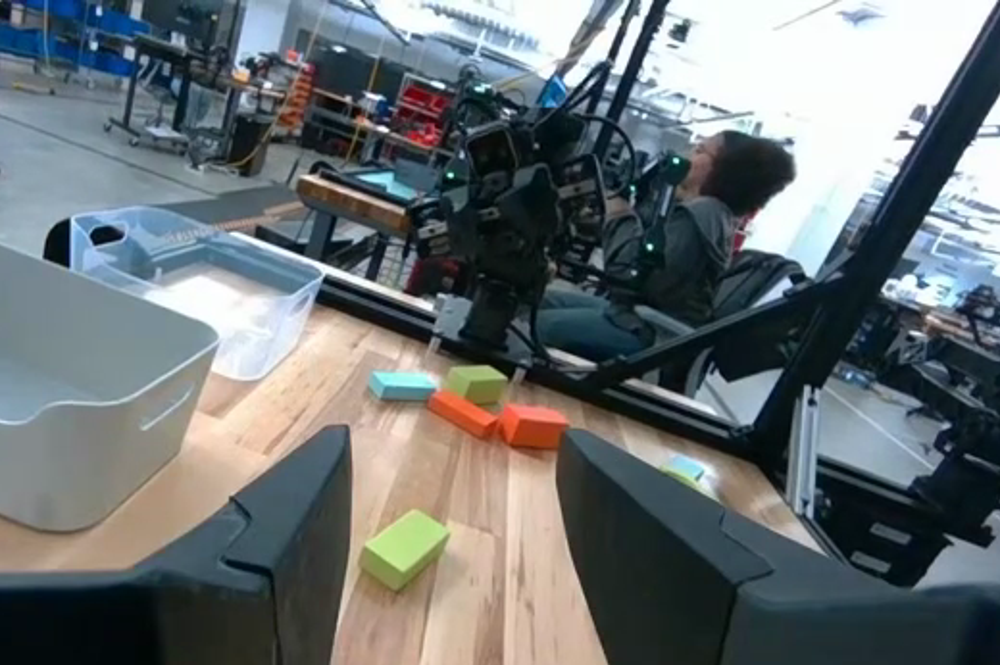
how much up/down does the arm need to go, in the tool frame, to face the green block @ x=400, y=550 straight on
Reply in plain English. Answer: In the wrist view, the vertical jog that puts the tool tip in line with the green block @ x=400, y=550 is 17.2 centimetres down.
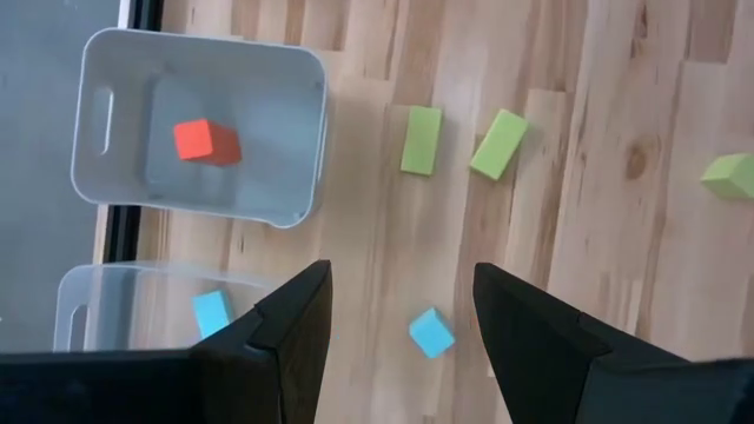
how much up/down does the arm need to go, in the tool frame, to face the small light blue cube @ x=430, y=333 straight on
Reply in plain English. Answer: In the wrist view, the vertical jog that puts the tool tip in line with the small light blue cube @ x=430, y=333 is 15.7 centimetres down.
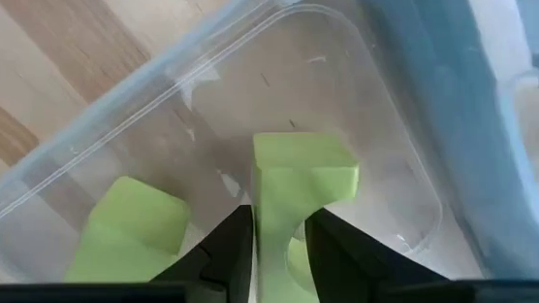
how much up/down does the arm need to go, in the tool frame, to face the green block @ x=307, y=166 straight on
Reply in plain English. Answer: In the wrist view, the vertical jog that puts the tool tip in line with the green block @ x=307, y=166 is 2.4 centimetres up.
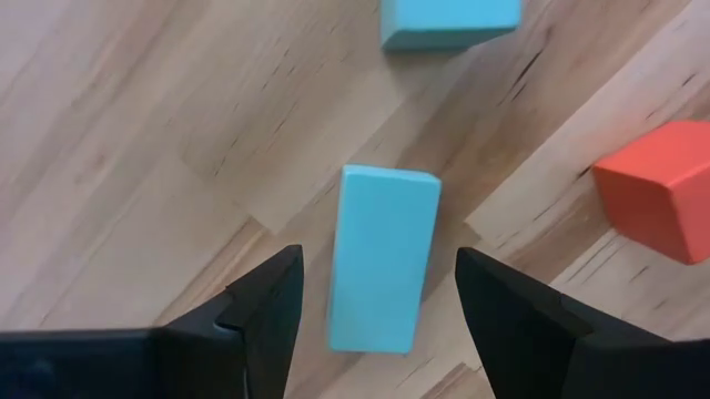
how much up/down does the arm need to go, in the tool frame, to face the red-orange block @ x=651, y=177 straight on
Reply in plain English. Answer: In the wrist view, the vertical jog that puts the tool tip in line with the red-orange block @ x=651, y=177 is 2.8 centimetres up.
